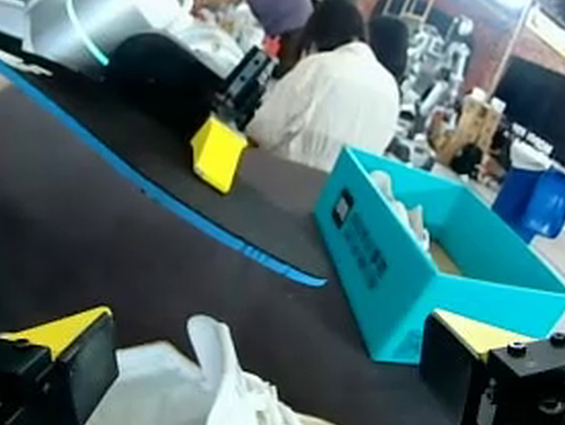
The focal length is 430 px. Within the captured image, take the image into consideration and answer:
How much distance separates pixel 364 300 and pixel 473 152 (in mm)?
5186

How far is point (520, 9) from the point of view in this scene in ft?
17.530

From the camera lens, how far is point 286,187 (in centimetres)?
84.8

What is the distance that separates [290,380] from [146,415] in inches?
7.40

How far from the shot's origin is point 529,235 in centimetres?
294.9

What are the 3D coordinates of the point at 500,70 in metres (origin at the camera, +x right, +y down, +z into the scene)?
(3.336, -2.060, 5.727)

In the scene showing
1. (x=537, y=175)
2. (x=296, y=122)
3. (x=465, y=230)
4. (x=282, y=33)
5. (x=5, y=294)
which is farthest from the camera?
(x=537, y=175)

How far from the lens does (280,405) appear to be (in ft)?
0.957

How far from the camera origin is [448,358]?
0.337ft

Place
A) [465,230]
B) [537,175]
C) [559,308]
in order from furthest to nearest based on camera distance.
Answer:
1. [537,175]
2. [465,230]
3. [559,308]

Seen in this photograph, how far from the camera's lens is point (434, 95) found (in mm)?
4182

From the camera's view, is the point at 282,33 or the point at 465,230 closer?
the point at 465,230

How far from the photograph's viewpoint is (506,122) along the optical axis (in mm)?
5512

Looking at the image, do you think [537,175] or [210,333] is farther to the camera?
[537,175]

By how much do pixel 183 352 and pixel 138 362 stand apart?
15.2 centimetres

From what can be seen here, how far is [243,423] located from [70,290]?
0.269 m

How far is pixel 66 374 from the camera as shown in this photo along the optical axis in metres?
0.080

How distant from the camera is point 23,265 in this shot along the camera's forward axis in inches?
15.75

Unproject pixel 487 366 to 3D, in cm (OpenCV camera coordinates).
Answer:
(4.5, 3.5, 8.4)

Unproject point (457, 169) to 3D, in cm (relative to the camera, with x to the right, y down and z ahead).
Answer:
(219.9, -50.1, 512.5)

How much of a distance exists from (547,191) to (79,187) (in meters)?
3.046

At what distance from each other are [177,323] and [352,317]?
9.37 inches

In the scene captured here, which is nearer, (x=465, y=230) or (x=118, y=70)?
(x=118, y=70)
